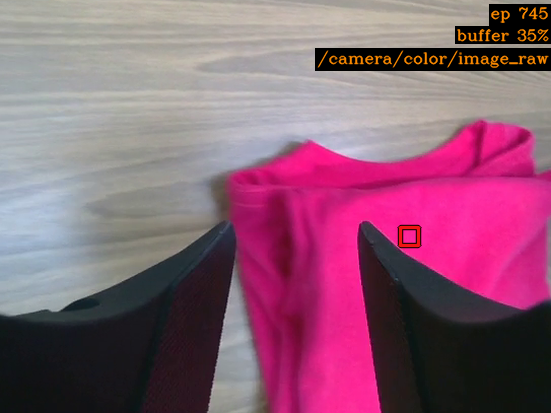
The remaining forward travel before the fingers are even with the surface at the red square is 1.7 inches.
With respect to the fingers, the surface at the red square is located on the right.
